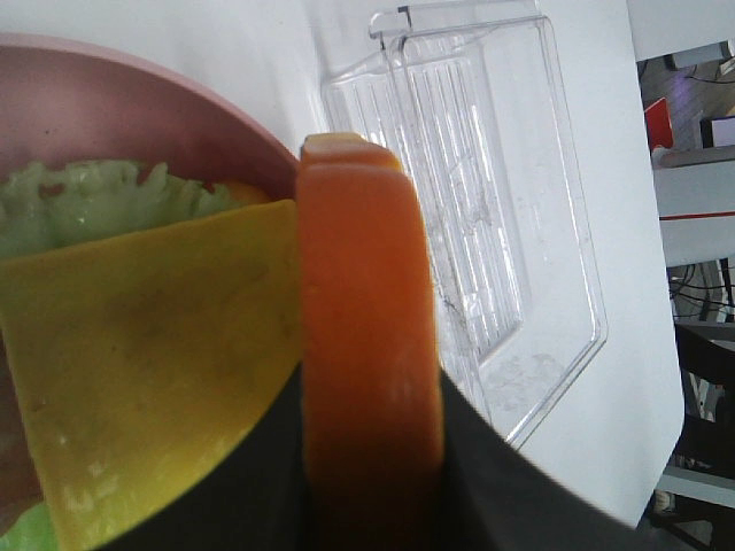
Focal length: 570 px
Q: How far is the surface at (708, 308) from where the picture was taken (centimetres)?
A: 301
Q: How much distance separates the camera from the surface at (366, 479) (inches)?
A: 3
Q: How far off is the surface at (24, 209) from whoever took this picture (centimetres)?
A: 14
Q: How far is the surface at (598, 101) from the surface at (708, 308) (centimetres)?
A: 304
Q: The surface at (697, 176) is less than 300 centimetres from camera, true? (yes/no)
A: Yes
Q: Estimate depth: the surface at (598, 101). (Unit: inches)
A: 19
